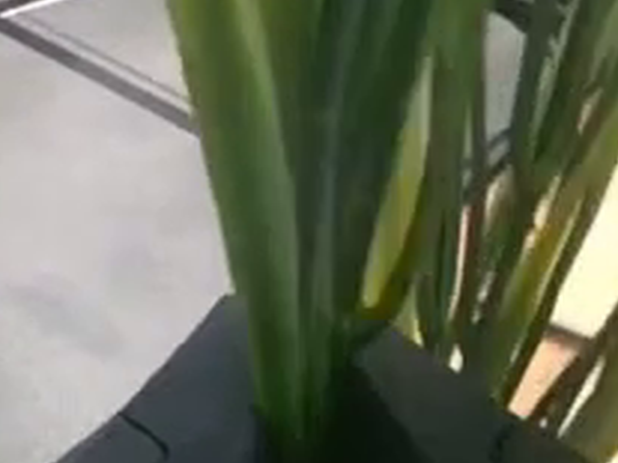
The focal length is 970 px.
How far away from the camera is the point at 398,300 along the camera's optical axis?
0.109 m

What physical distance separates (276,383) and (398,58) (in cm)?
3.4

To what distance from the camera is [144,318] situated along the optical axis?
64.51 inches

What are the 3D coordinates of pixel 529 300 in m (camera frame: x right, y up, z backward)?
(0.027, -0.008, -0.126)

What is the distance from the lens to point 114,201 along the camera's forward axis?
1.887 meters

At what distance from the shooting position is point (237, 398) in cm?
7.9

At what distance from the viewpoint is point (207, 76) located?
0.082 meters

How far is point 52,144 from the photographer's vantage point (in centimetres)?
201.0

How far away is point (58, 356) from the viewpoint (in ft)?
4.959

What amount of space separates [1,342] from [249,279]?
1.515m

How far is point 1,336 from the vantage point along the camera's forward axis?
152.0 cm

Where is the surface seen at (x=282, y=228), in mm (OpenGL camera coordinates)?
(-3, 0, -88)

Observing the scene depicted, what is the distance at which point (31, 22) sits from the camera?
246.2 centimetres

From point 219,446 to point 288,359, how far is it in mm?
22

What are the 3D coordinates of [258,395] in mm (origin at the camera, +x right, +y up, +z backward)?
(-5, -14, -82)
